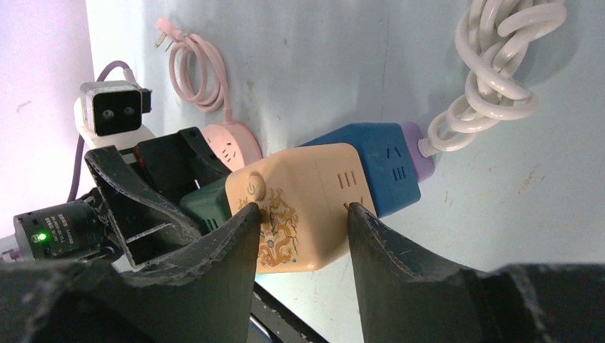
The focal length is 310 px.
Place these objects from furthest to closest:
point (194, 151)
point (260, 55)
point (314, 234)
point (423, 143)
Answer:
point (260, 55), point (194, 151), point (423, 143), point (314, 234)

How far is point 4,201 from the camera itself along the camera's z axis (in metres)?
0.678

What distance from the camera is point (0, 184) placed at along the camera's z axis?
662 mm

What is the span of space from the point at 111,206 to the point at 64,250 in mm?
95

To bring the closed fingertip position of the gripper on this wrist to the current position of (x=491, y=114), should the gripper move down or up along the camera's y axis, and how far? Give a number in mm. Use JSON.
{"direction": "up", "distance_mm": 50}

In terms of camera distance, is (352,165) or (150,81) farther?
(150,81)

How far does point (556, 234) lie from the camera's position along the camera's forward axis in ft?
0.663

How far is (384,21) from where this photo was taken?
9.56 inches

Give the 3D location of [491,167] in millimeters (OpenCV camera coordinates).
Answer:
(133, -3, 218)

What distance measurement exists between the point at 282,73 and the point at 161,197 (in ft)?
0.572

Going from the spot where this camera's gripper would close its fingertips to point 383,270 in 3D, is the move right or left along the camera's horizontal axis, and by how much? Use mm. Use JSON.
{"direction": "right", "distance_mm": 21}

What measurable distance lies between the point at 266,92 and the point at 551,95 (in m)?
0.253

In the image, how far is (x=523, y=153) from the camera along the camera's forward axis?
20.4 centimetres

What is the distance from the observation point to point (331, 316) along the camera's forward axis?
1.175ft

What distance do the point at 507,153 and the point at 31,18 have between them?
2.731ft

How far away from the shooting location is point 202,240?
9.8 cm

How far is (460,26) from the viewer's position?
0.186 m

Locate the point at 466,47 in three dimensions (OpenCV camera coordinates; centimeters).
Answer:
(9.4, -7.2, 17.7)

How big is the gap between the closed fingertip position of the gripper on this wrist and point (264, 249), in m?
0.029

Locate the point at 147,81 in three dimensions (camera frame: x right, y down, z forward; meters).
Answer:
(-0.264, -0.151, 0.511)

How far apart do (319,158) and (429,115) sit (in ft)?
0.421

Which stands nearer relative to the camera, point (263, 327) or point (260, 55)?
point (260, 55)

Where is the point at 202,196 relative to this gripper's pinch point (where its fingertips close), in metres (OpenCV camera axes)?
(-0.069, -0.001, 0.059)

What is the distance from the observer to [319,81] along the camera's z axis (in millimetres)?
295

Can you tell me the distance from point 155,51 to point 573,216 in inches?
21.04

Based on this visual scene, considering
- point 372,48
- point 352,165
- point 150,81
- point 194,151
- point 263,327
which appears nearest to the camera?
point 352,165

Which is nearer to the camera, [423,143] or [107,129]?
[423,143]
